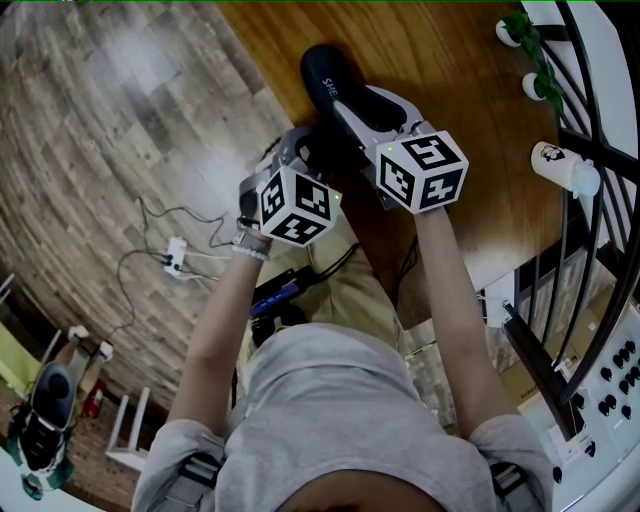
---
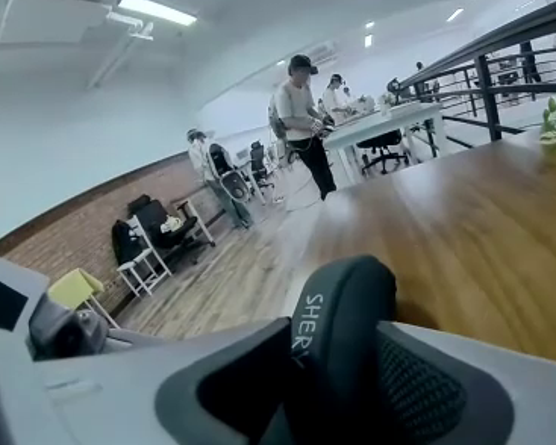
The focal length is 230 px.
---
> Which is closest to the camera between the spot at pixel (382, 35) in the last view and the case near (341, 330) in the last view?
the case near (341, 330) in the last view
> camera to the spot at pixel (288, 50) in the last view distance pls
3.10 metres
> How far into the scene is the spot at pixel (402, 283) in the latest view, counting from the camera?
0.18 metres
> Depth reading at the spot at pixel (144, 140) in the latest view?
3.46 metres
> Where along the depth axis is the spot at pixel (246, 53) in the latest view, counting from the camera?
3.32 metres
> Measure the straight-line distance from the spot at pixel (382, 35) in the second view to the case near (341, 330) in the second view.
5.24 metres
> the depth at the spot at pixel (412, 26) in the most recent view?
3.15 metres
